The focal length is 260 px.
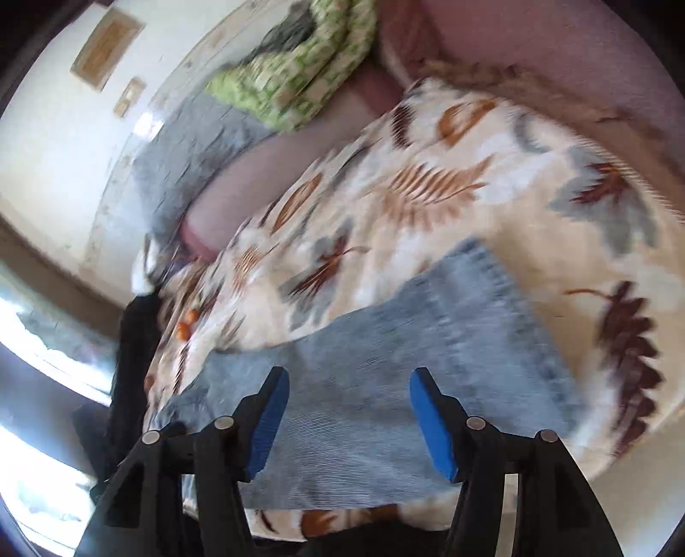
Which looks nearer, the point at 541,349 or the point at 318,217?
the point at 541,349

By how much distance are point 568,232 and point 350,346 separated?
218mm

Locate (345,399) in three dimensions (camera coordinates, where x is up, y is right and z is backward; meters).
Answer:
(-0.083, -0.002, -0.216)

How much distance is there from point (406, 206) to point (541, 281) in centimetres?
19.0

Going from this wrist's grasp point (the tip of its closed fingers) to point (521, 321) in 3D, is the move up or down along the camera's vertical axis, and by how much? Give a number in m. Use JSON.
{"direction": "up", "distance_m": 0.024}

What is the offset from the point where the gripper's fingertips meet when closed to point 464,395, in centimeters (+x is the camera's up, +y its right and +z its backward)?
(-2.4, 7.6, -2.4)

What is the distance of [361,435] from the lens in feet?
0.610

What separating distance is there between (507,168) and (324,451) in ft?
1.115

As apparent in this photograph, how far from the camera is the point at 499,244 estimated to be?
197 millimetres

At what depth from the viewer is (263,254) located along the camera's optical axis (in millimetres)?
464

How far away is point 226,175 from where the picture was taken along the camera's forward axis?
0.615 meters

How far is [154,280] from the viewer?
2.682 feet

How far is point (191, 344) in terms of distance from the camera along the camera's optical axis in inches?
21.21

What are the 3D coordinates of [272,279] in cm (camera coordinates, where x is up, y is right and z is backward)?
(3.3, -11.3, -38.7)

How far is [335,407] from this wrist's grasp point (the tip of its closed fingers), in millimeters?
104

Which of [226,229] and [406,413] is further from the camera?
[226,229]

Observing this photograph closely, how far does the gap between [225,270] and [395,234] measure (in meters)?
0.470

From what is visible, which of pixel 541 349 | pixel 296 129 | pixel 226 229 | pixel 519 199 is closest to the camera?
pixel 541 349

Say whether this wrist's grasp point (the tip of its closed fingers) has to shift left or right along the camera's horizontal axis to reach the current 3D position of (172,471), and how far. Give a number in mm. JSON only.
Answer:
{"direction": "left", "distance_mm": 55}

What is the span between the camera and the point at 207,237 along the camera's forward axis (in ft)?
2.380

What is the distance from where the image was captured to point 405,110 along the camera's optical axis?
443 millimetres

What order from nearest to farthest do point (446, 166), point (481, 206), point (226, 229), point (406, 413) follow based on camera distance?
1. point (406, 413)
2. point (481, 206)
3. point (446, 166)
4. point (226, 229)

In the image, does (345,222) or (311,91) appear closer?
(345,222)

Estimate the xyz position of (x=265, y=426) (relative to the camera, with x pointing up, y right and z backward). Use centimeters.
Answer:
(-4.3, -2.8, -8.1)

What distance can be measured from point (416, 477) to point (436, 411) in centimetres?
9.9

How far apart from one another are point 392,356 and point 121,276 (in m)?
1.624

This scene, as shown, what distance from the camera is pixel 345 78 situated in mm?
438
